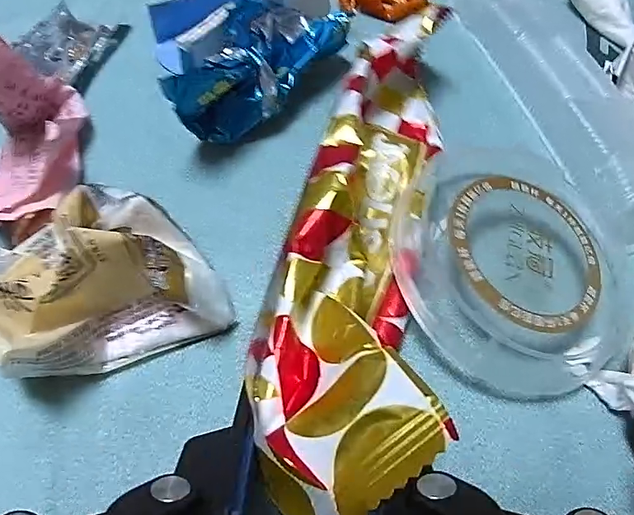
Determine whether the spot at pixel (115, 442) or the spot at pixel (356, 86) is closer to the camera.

spot at pixel (115, 442)

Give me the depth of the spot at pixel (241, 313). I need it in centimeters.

15.1

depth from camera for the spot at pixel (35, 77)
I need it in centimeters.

16.9

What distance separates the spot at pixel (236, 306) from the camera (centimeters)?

15.2

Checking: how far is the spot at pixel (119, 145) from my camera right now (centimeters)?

18.6

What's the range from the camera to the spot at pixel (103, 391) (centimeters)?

13.5

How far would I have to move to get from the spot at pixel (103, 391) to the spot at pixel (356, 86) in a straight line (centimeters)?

12.3

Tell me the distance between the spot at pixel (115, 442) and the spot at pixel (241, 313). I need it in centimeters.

5.4

